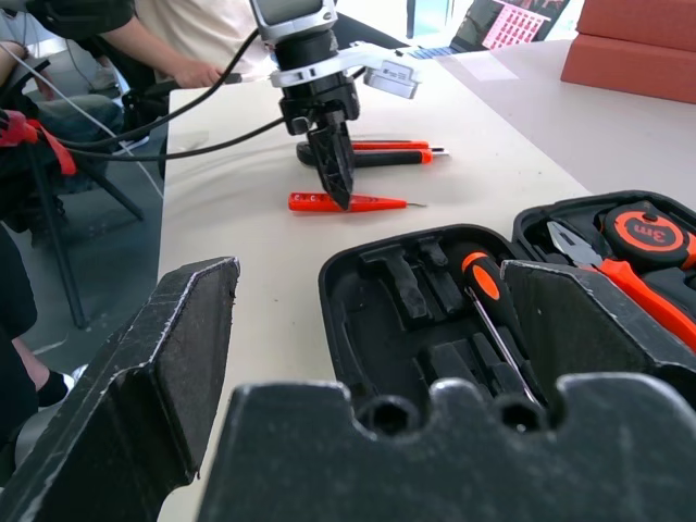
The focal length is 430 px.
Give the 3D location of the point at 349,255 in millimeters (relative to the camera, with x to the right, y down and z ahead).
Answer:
(4, -1, 300)

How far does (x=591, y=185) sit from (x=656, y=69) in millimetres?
253

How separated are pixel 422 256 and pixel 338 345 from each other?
9.9 centimetres

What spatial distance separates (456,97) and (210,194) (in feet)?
1.120

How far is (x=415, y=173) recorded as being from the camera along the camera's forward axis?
42.5cm

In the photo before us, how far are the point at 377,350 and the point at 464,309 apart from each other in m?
0.064

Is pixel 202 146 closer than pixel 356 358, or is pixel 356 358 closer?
pixel 356 358

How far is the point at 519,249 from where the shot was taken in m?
0.301

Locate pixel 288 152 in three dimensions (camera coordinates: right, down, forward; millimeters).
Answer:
(-59, -112, 464)

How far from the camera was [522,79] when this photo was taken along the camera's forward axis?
23.55 inches

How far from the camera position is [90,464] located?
0.052 m

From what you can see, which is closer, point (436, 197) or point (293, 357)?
point (293, 357)

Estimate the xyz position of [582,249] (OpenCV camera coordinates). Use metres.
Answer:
(0.165, -0.005, 0.299)

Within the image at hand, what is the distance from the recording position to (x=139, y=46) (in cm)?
94.2

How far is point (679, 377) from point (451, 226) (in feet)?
0.867

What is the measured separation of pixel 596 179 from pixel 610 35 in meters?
0.281

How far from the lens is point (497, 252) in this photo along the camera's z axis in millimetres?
307

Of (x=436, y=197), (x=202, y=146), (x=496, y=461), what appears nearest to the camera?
(x=496, y=461)

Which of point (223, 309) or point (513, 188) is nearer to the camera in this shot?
point (223, 309)

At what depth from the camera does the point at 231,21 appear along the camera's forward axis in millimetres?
1021

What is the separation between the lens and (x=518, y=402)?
49mm

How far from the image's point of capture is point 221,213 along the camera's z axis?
1.280 feet

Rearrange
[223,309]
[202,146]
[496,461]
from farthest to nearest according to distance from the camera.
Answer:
[202,146] > [223,309] > [496,461]
